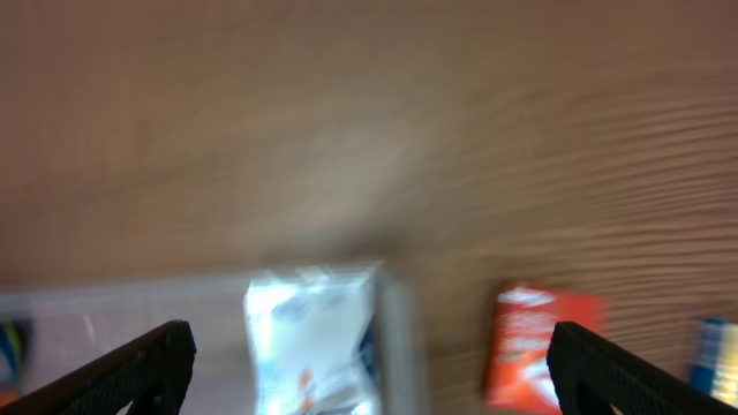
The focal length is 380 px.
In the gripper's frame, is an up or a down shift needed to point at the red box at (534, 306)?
It's down.
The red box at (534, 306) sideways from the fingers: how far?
Something like 11.7 centimeters to the right.
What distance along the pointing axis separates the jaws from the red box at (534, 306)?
About 13.7 centimeters.
